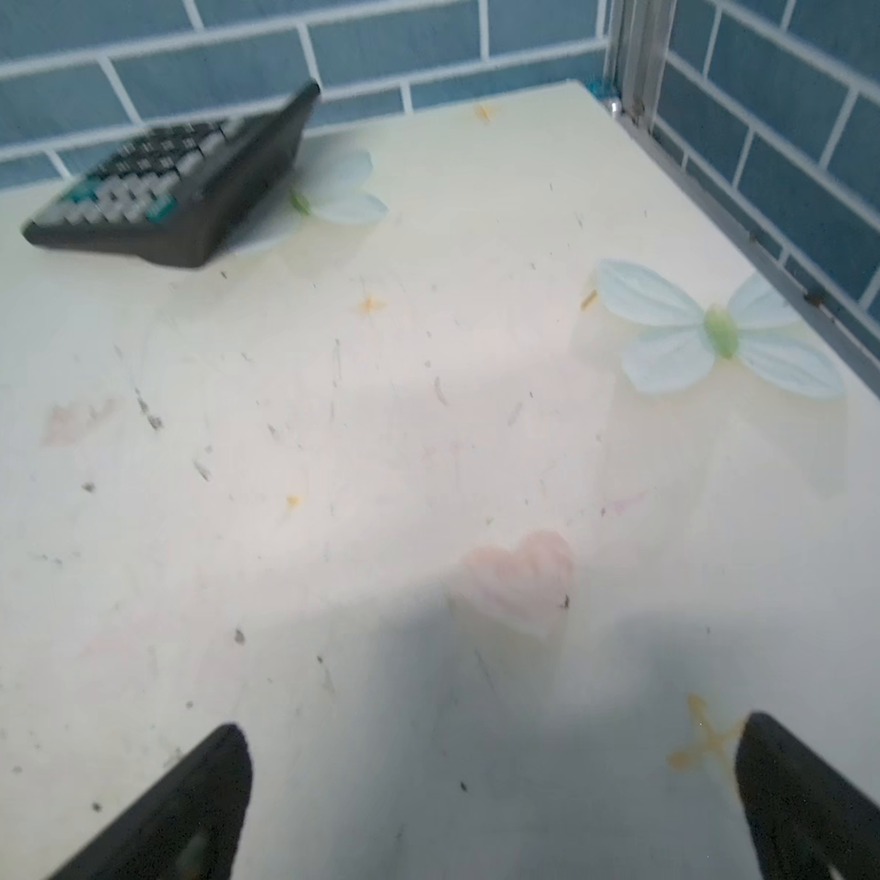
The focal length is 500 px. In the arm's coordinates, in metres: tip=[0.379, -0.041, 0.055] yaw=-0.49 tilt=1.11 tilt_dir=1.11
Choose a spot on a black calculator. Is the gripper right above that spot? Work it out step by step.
Black calculator: at (172, 190)
Spot straight below the gripper: (491, 770)
Offset right in the image ~ -0.165 m
Offset up in the image ~ 0.243 m
Image right, in the arm's axes = (cos(yaw), sin(yaw)) = (cos(-0.49), sin(-0.49)) = (0.882, -0.471)
Image up, in the arm's axes = (-sin(yaw), cos(yaw)) = (0.471, 0.882)
Move = offset right * image right + offset up * image up = -0.165 * (0.882, -0.471) + 0.243 * (0.471, 0.882) = (-0.031, 0.292) m
New position = tip + move = (0.379, -0.041) + (-0.031, 0.292) = (0.348, 0.251) m
Length of the move = sqrt((-0.031)**2 + 0.292**2) = 0.294 m
Lined up (within 0.02 m)? 0.294 >= 0.02, so no
